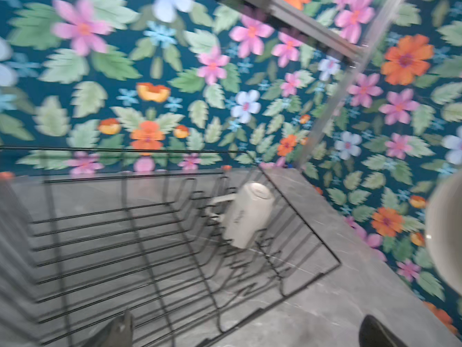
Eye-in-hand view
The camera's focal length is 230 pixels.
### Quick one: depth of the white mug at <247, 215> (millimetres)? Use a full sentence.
The scene depth at the white mug at <247, 215> is 426 mm.

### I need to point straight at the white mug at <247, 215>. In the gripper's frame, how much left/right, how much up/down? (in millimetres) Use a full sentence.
The in-plane displacement from the gripper axis to the white mug at <247, 215> amounts to 5 mm right and 131 mm down.

